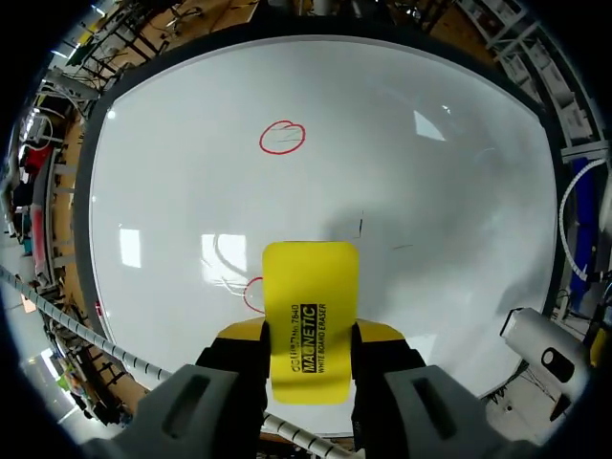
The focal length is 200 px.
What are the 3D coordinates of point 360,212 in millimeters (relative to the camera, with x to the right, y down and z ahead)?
(45, -19, 175)

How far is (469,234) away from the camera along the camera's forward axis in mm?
170

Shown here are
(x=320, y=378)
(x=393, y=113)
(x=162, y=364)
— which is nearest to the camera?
(x=320, y=378)

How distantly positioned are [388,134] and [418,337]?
21.7 cm

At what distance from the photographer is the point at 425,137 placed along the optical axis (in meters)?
0.165

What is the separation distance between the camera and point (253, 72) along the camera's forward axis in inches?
6.57

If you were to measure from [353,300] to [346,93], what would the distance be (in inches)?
7.47

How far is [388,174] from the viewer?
17.1 cm

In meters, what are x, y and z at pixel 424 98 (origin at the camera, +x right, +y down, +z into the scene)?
(0.126, -0.152, 0.160)

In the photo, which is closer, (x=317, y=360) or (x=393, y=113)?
(x=317, y=360)

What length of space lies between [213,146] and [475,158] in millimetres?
290

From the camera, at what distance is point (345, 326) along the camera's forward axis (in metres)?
0.092

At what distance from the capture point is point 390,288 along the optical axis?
17.9cm

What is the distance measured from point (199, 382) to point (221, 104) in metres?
0.237

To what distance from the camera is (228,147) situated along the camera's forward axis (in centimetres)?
17.5

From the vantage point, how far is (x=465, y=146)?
0.532ft

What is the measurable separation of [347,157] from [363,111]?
0.178 ft

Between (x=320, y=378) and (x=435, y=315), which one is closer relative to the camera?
(x=320, y=378)

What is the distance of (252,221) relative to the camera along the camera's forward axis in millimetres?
179

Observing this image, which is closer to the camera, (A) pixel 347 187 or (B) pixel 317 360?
(B) pixel 317 360

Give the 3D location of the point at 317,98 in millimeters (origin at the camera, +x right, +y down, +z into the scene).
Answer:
(7, -134, 167)

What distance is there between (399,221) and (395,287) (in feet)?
0.209

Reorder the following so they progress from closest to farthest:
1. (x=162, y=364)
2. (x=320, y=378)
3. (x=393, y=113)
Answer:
(x=320, y=378) < (x=393, y=113) < (x=162, y=364)
